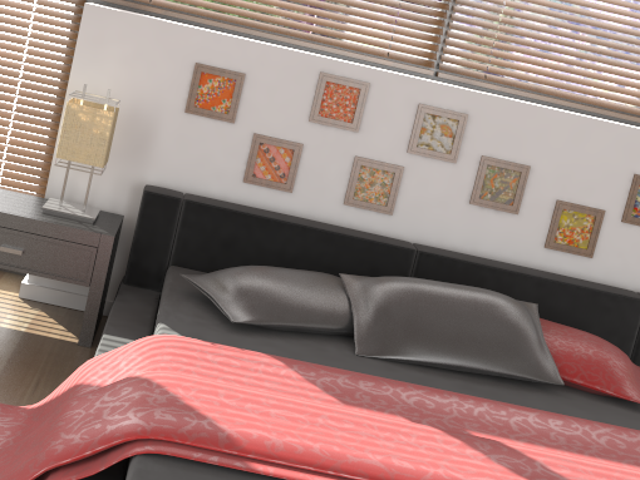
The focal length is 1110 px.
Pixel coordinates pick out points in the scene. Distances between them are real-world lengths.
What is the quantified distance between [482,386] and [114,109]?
5.29 ft

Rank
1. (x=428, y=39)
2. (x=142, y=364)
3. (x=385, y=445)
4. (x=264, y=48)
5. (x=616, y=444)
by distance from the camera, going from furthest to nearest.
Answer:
(x=428, y=39), (x=264, y=48), (x=616, y=444), (x=142, y=364), (x=385, y=445)

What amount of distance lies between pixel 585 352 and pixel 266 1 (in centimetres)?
186

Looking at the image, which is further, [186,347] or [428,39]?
[428,39]

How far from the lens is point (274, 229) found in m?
4.25

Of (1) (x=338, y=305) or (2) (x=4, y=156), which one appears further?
(2) (x=4, y=156)

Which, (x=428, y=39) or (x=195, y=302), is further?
(x=428, y=39)

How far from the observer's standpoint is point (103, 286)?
3980 millimetres

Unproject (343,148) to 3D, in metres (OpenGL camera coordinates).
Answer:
(0.09, 0.36, -4.40)

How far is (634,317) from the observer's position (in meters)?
4.46

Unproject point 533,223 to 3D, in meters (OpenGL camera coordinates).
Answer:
(0.85, 0.07, -4.54)

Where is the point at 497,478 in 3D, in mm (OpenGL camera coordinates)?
(421, -566, -2747)

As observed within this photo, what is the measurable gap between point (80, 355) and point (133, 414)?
1.38 meters

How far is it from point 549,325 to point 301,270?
2.98 ft

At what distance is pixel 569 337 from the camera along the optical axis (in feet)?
13.2

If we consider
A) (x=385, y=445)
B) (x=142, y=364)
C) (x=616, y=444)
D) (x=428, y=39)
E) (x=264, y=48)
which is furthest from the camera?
(x=428, y=39)

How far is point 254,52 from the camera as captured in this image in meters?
4.29

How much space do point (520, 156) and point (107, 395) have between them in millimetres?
2252

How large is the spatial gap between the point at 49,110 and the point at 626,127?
2.34 metres

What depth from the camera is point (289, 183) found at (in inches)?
173

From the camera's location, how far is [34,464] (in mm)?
2556

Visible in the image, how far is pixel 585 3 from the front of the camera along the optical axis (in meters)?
4.65

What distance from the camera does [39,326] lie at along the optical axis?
162 inches
